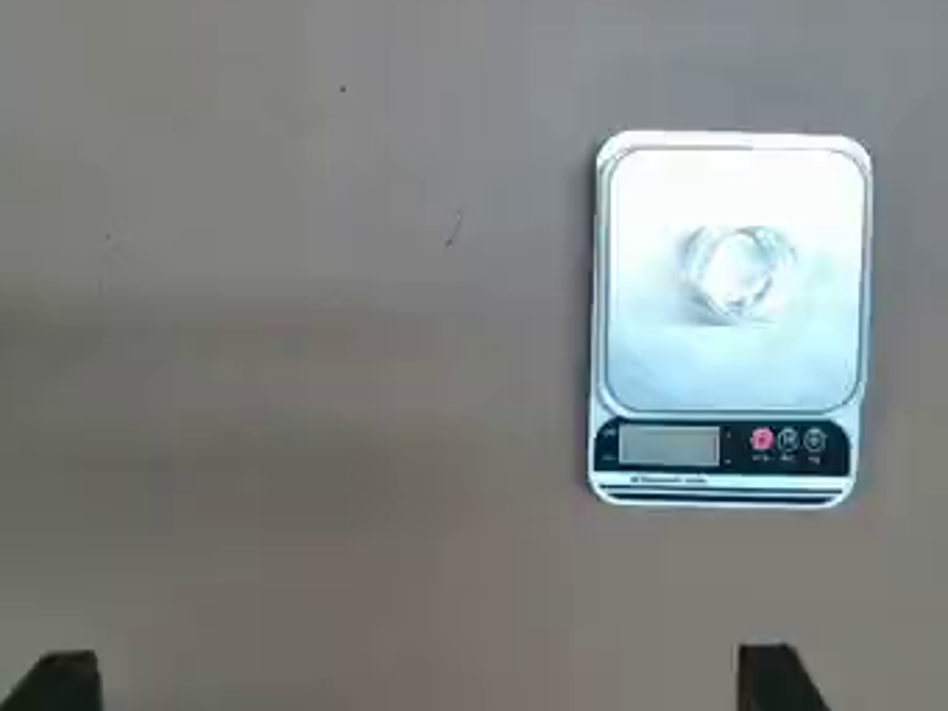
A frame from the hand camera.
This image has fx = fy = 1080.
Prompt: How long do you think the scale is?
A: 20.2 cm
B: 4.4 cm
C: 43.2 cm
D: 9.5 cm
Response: A

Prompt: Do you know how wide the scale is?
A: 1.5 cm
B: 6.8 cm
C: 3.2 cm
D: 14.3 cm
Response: D

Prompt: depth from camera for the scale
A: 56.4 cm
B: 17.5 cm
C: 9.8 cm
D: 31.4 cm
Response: A

